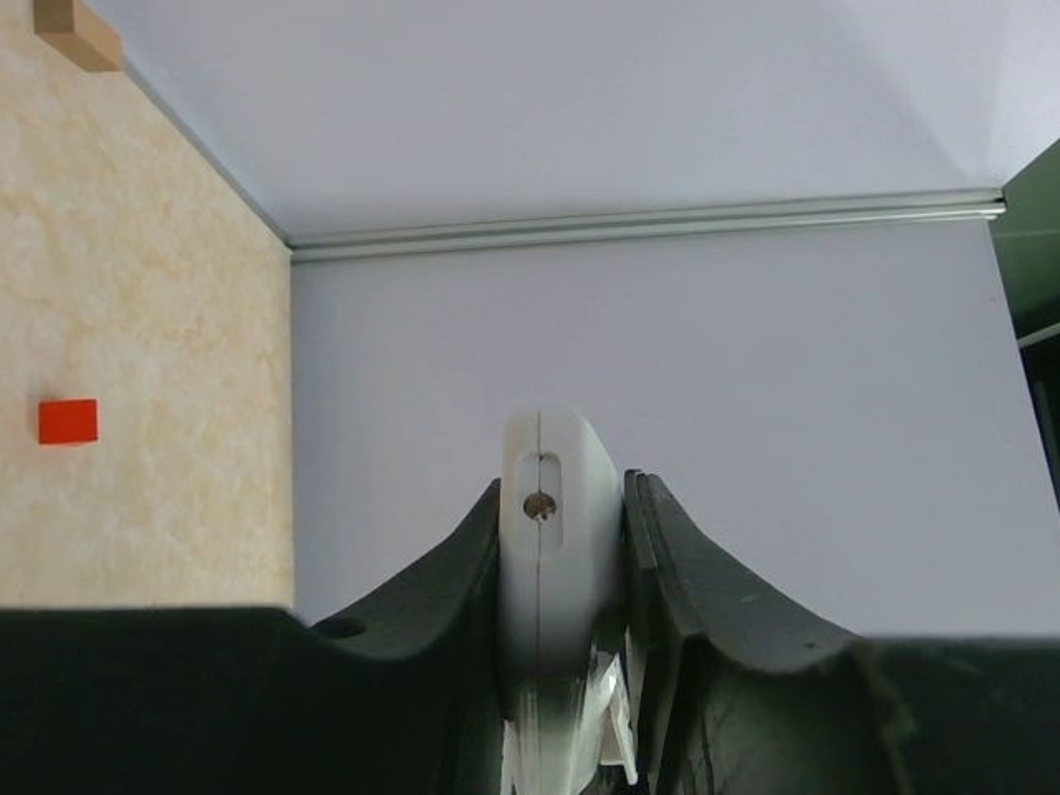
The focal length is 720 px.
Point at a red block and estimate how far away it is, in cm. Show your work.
Position in the image: (68, 418)
Edge pixels: (38, 422), (96, 422)
Apparent span = 96 - 38 = 58 px
True span ≈ 3.5 cm
Depth = focal length × true span / apparent span = 720 × 3.5 / 58 = 43.4 cm
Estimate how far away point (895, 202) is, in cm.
94.4
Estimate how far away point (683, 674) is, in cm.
8.0
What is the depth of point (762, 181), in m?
0.882
